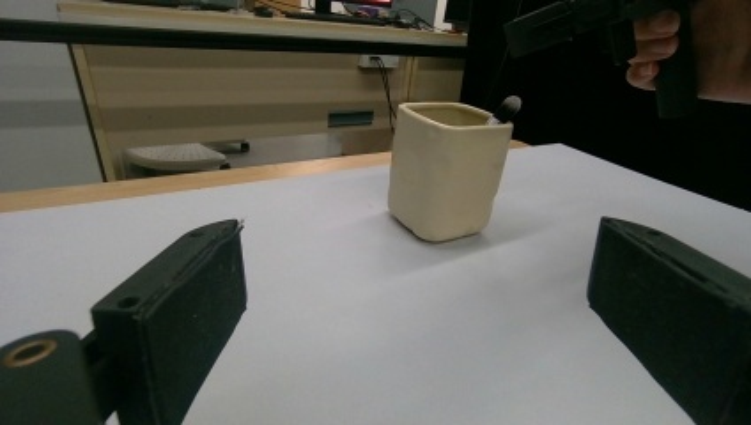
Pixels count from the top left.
> From this photo, how wide is the cup? Reply in plain English.
About 9.4 cm across.
